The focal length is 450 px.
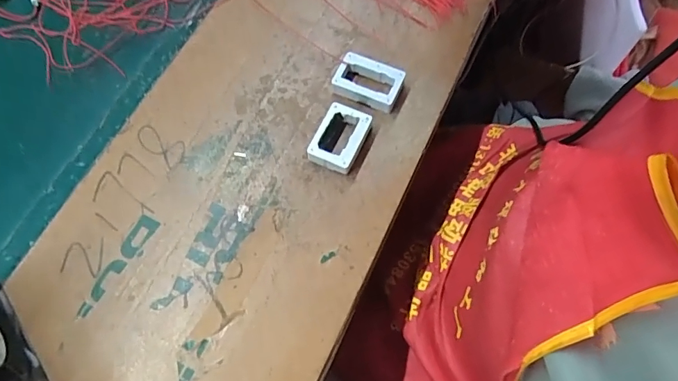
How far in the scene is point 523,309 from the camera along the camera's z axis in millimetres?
289

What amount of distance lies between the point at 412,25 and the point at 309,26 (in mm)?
105

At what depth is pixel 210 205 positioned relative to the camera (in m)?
0.385

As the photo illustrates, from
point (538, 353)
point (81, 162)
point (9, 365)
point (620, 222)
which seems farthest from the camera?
point (81, 162)

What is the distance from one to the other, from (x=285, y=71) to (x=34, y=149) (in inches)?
9.41

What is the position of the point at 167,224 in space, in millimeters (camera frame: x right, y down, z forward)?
(-146, 29, 381)

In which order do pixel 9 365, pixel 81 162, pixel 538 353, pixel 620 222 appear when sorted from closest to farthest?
pixel 620 222
pixel 538 353
pixel 9 365
pixel 81 162

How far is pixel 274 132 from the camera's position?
16.19 inches

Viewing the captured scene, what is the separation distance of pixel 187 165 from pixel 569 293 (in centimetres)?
31.4

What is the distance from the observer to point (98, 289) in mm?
358

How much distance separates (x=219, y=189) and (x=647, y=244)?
0.310 metres

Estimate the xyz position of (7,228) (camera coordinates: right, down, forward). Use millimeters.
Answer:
(-285, 33, 385)

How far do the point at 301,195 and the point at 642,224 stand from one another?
24.6 centimetres

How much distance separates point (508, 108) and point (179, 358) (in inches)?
17.72

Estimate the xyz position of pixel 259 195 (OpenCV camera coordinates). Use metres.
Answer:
(-0.069, 0.005, 0.389)

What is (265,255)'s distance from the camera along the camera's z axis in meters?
0.368

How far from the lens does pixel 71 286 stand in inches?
14.11

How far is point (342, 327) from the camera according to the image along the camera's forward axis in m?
0.347

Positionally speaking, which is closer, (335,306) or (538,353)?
(538,353)

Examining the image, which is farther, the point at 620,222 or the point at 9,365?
the point at 9,365

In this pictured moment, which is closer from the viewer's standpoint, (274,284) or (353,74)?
(274,284)

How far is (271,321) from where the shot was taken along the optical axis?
34.9cm

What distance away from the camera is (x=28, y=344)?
0.343 metres
